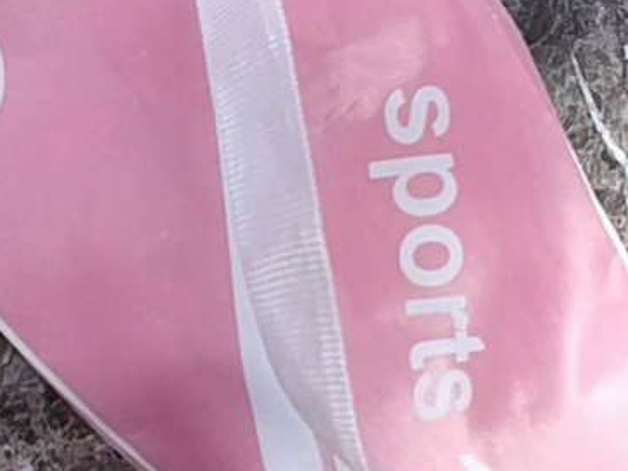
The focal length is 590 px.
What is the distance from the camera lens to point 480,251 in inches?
4.94

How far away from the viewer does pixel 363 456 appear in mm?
132

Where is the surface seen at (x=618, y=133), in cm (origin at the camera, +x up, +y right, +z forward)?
(3.7, 10.8, 19.0)

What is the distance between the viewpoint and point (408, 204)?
12.5cm

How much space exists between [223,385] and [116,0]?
0.10 meters

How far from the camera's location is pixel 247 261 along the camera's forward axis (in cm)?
13.3

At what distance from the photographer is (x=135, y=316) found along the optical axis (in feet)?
0.43

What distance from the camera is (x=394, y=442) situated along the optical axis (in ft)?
0.43

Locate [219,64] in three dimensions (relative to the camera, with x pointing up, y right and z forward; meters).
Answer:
(0.039, -0.022, 0.133)

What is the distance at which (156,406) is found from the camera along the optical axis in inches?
5.21

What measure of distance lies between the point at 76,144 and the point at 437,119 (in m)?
0.08

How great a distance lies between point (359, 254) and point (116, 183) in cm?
5.7

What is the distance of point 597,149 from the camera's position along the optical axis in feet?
0.61

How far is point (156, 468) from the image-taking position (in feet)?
0.44

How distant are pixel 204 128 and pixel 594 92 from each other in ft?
0.45

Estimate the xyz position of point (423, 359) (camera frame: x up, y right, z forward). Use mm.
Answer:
(-28, 24, 129)

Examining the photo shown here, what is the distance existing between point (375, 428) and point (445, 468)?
0.066 ft

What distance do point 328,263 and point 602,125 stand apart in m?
0.12
